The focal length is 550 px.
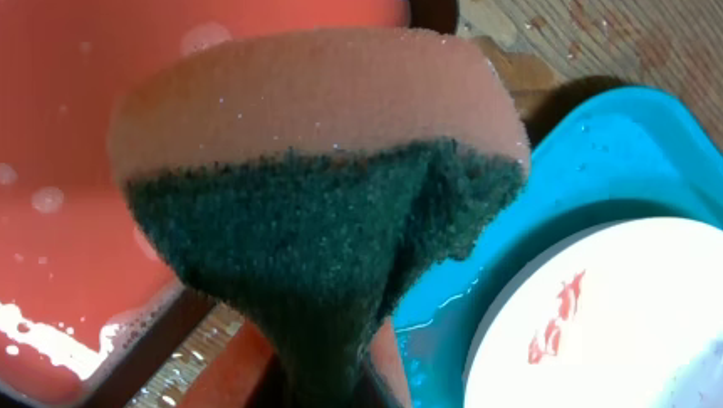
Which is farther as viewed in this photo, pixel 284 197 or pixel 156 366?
pixel 156 366

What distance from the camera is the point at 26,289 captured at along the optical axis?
23.2 centimetres

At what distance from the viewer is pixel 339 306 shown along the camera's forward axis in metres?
0.075

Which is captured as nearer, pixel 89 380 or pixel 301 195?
pixel 301 195

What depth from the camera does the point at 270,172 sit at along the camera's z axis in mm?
69

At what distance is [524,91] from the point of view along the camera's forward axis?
10.63 inches

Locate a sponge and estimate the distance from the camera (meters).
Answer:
(314, 151), 0.070 meters

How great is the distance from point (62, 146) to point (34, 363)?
0.105 m

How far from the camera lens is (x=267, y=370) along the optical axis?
8.4 cm

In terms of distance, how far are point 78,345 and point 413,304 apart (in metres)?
0.165

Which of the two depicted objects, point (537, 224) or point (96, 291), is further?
point (537, 224)

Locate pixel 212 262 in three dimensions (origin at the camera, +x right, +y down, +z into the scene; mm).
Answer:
(-20, 8, 73)

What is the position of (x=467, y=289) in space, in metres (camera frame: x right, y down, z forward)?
(0.055, 0.045, 0.294)

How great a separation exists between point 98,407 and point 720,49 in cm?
35.6

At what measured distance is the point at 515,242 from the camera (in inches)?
11.48

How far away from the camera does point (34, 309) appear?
0.235 meters

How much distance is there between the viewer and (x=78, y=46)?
0.681ft

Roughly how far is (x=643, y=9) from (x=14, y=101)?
0.290 m
